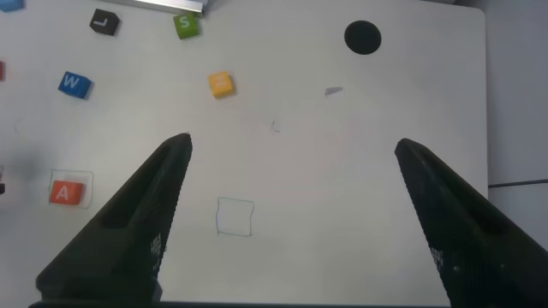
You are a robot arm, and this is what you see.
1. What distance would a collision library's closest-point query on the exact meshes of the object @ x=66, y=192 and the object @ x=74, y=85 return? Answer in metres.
0.118
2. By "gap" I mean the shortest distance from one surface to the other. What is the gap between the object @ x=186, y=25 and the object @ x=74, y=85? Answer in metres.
0.143
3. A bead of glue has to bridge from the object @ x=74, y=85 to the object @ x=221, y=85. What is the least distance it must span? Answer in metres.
0.170
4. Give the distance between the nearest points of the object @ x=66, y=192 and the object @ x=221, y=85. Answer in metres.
0.214
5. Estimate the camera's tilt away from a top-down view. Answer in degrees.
10
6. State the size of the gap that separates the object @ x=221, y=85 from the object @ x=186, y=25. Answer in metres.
0.074
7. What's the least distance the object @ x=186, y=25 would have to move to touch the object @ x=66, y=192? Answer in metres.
0.250
